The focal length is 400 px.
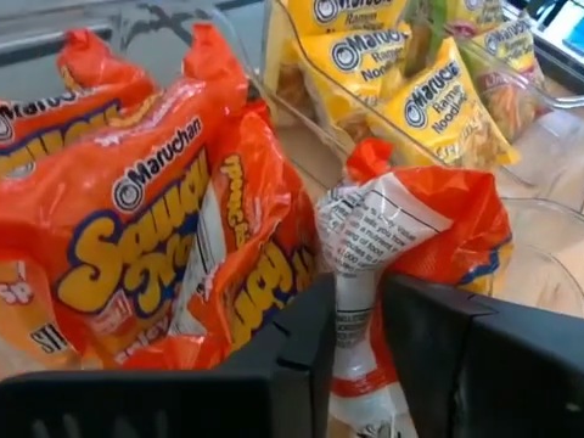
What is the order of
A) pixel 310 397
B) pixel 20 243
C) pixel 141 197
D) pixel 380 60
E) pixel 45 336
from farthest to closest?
pixel 380 60
pixel 45 336
pixel 141 197
pixel 20 243
pixel 310 397

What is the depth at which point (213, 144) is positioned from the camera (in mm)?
169

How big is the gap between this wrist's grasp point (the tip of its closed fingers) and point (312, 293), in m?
0.024

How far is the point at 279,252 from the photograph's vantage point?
0.488 ft

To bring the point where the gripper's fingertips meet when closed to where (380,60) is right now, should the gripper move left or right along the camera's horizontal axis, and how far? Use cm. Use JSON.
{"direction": "right", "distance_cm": 4.9}

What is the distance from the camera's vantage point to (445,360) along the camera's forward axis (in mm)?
60

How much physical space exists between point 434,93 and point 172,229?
0.233 metres

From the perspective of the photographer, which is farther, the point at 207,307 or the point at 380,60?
the point at 380,60

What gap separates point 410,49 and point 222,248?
13.91 inches

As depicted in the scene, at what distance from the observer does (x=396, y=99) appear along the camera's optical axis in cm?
27.6

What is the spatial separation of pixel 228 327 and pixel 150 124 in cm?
7.8

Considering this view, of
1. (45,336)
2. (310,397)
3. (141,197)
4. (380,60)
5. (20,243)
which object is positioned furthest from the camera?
(380,60)

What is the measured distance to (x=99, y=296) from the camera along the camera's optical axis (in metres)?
0.132

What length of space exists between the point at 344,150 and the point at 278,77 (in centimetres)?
7.3

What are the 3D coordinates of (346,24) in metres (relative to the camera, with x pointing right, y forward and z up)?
(0.040, 0.288, 0.143)

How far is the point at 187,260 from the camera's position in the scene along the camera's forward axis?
0.524ft

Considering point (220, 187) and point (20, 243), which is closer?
point (20, 243)

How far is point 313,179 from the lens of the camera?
12.32 inches

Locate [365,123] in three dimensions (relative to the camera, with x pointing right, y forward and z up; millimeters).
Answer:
(53, 277, 68)

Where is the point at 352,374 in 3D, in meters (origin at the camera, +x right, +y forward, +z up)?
(0.016, 0.104, -0.042)

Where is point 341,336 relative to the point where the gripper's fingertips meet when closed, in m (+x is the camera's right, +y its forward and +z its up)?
(-0.005, -0.006, -0.011)

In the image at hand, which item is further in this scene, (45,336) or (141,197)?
(45,336)

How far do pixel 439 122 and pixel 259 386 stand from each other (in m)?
0.289

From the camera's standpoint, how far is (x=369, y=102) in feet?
0.937

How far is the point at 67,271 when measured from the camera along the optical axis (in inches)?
4.75

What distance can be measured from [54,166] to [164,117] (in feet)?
0.145

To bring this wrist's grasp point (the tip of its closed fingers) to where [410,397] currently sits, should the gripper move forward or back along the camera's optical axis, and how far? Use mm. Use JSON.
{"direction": "back", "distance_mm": 31}
